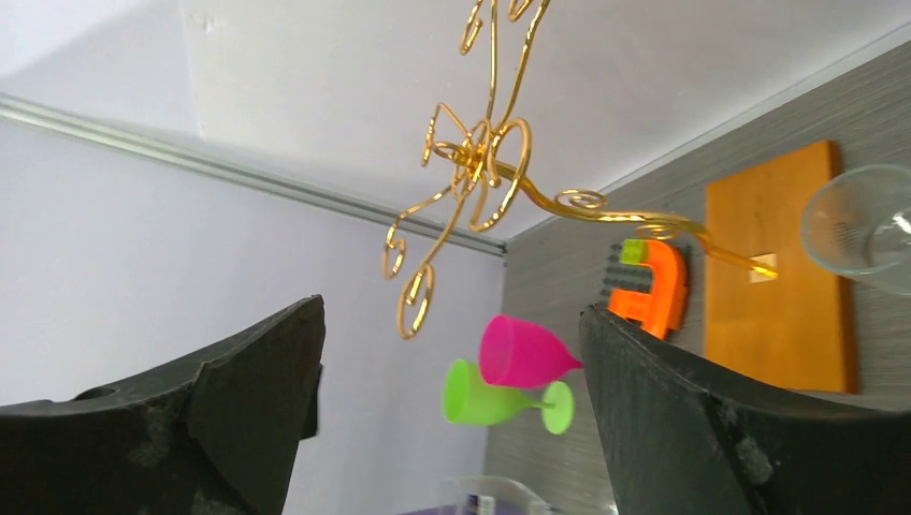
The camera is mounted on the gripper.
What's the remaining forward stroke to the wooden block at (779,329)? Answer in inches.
~4.8 in

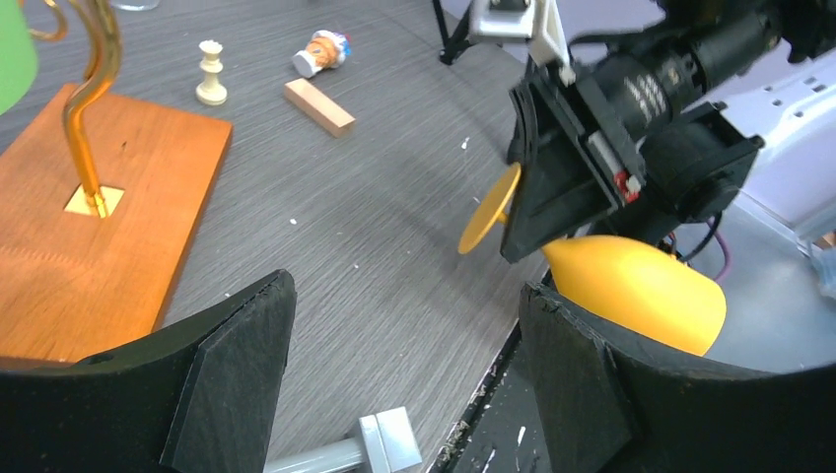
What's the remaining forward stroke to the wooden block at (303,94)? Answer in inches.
~11.8 in

